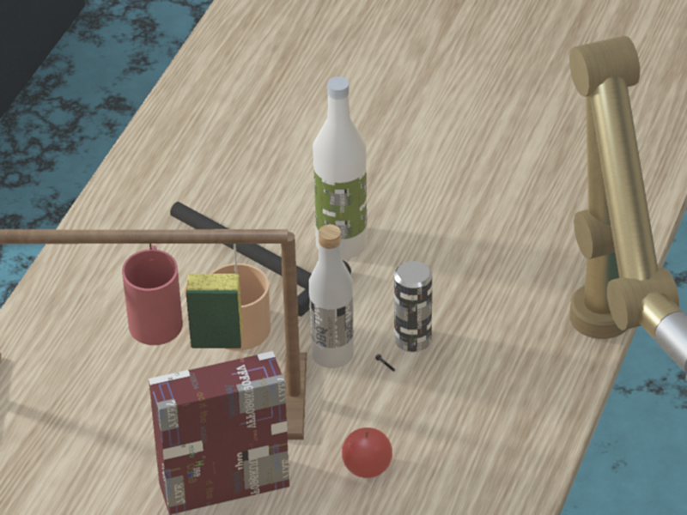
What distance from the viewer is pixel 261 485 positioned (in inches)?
126.42

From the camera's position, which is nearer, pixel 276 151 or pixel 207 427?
pixel 207 427

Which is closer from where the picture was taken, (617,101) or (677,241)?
(617,101)

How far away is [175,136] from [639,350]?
3.289 ft

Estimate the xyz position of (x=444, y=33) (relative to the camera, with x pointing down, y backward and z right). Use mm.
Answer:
(-365, -3950, 165)

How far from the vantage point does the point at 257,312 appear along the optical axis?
3.385 meters

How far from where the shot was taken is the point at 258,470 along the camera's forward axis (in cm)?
319.0

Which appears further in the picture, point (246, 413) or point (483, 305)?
point (483, 305)

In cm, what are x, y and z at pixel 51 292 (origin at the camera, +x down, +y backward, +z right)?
(5.1, -351.5, -42.5)

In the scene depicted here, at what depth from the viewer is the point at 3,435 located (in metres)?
3.307

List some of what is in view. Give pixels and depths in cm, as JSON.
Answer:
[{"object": "mug", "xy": [152, 296], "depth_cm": 312.3}, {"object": "sponge", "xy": [214, 311], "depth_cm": 318.8}]

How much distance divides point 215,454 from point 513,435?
42.4 centimetres

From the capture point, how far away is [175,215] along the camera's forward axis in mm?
3611

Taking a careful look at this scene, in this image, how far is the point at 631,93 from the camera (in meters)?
3.828

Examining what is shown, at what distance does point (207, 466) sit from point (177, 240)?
29.7cm

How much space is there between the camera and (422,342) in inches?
133.85

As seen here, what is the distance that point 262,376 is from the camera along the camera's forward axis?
3099 mm

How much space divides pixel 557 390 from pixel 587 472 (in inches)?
29.47
